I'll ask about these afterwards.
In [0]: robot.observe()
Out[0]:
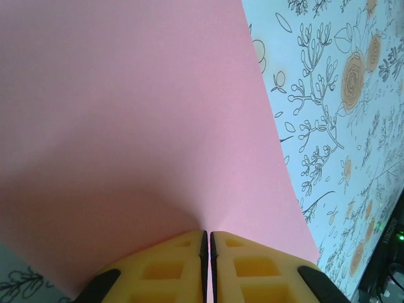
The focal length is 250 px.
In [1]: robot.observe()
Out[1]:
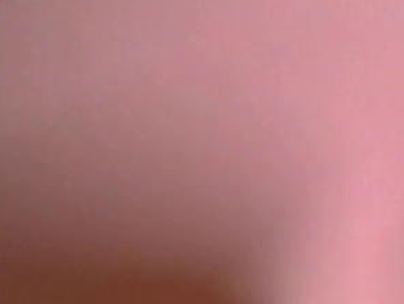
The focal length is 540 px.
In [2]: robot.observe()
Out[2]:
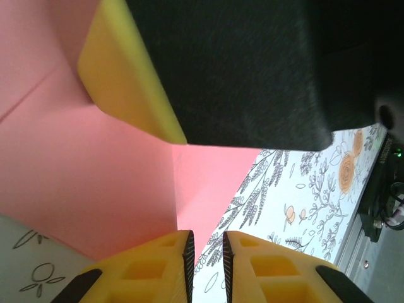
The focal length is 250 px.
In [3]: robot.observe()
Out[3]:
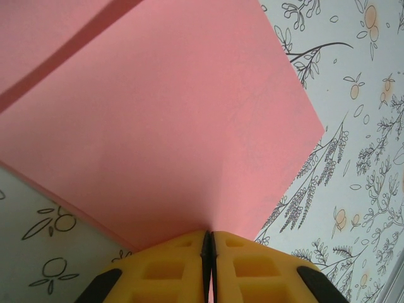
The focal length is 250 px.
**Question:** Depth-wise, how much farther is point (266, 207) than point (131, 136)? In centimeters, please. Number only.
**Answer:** 3.7

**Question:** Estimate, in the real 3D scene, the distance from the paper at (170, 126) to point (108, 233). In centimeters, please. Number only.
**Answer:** 3.8

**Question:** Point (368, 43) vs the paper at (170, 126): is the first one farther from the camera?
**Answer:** Yes

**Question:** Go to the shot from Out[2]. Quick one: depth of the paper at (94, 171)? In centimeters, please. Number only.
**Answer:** 8.4

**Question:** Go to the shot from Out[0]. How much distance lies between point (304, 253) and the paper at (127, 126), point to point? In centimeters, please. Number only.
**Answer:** 15.2

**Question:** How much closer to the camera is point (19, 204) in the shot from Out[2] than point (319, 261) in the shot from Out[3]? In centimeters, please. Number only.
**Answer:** 7.0

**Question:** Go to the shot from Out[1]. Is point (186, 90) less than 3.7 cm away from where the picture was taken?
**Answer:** No

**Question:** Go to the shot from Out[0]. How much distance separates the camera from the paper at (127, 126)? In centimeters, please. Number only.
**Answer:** 6.7

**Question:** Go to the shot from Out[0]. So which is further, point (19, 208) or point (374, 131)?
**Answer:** point (374, 131)

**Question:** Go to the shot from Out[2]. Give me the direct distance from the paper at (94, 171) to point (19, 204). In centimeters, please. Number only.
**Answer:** 2.2

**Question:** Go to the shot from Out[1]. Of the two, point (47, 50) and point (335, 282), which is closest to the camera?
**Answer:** point (47, 50)

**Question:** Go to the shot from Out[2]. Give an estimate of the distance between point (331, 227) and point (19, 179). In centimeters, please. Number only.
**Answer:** 23.9

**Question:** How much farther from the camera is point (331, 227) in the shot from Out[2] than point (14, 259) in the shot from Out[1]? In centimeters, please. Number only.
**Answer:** 15.9

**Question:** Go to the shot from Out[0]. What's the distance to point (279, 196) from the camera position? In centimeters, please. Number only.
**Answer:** 12.8

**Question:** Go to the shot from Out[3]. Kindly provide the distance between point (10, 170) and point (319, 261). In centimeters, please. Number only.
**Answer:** 15.1

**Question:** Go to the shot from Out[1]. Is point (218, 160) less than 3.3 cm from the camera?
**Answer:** No

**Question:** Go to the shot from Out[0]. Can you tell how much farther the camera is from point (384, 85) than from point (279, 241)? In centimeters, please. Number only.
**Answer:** 8.0

